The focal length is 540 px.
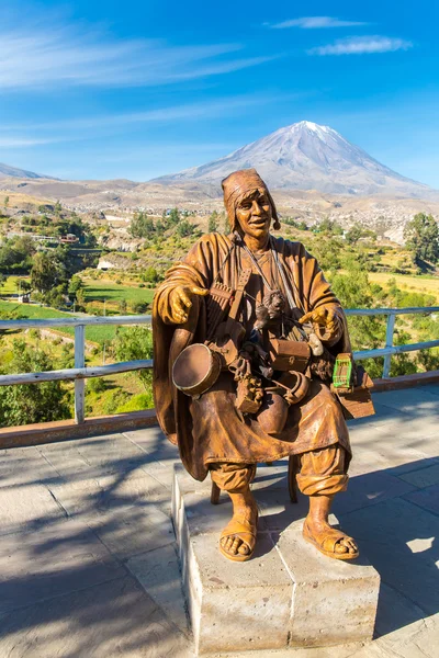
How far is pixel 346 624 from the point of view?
228 cm

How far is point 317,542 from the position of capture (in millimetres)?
2443

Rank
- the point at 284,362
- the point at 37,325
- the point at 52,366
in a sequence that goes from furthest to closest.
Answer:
the point at 52,366
the point at 37,325
the point at 284,362

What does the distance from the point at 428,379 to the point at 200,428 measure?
509 centimetres

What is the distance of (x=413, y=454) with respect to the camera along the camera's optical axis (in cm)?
456

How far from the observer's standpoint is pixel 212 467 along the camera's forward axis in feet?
8.36

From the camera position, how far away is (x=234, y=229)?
9.70ft

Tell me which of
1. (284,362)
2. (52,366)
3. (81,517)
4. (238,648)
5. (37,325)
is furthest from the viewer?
(52,366)

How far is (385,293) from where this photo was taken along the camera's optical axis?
2077 inches

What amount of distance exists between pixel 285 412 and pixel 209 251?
0.97 metres

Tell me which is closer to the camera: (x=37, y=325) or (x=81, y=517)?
(x=81, y=517)

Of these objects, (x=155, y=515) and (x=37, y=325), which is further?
(x=37, y=325)

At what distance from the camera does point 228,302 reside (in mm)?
2740

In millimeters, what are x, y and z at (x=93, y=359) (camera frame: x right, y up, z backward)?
(-11796, -2833, -50562)

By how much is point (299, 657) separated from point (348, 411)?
1111 mm

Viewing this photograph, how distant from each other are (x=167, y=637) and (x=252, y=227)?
1986 mm

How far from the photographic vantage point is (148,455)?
4.21 m

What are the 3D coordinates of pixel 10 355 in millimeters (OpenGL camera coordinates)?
(-16011, -2059, -41250)

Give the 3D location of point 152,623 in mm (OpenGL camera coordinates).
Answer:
(-295, -1286, -2352)

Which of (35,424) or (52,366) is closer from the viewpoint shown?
(35,424)

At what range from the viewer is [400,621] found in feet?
8.05

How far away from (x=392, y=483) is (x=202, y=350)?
2.25 m

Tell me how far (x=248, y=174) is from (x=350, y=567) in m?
1.98
